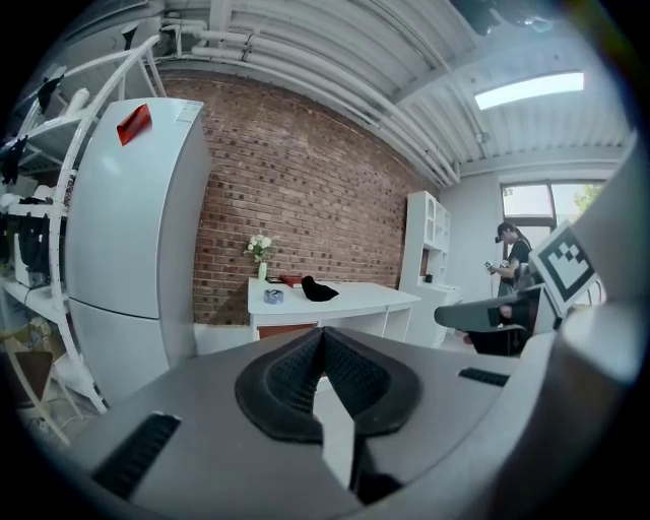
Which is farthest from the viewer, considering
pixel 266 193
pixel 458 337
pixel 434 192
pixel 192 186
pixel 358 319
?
pixel 434 192

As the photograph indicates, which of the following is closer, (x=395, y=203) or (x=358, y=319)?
(x=358, y=319)

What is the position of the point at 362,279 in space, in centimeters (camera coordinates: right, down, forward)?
(40.9, 24.5, 163.9)

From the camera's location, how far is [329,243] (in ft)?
4.566

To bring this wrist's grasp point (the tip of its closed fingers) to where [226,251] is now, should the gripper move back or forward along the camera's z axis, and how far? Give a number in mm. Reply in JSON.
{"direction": "forward", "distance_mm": 863}

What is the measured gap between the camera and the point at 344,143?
140.9 centimetres

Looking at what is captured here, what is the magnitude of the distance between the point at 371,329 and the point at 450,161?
3.370 m

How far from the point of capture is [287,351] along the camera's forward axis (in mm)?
75

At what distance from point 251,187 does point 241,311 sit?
3.063ft

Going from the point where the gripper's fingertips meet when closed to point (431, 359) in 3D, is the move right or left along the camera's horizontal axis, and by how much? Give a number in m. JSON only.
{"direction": "right", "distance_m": 0.045}

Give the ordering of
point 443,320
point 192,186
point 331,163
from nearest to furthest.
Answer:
1. point 443,320
2. point 192,186
3. point 331,163

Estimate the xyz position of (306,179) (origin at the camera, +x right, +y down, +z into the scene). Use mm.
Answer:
(-158, -674, 1229)

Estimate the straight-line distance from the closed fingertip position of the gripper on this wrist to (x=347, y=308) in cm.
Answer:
66.9

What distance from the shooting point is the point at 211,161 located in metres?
0.776

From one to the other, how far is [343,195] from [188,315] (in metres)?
1.580

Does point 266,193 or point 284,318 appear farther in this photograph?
point 266,193

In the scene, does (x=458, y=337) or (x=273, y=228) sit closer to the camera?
(x=273, y=228)

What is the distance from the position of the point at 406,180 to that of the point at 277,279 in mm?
2257

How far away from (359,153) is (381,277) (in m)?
1.483

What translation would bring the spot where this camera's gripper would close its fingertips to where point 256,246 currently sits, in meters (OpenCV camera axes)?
(-0.464, -0.129, 0.866)

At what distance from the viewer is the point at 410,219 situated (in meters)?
1.862

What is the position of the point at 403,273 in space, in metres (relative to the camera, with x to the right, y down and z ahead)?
(1.040, 0.214, 1.880)

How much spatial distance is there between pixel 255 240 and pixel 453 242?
3149 mm

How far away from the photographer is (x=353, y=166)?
4.869 ft

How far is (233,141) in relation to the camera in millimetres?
898

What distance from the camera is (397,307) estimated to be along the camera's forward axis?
101.8 cm

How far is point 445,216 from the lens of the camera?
7.159ft
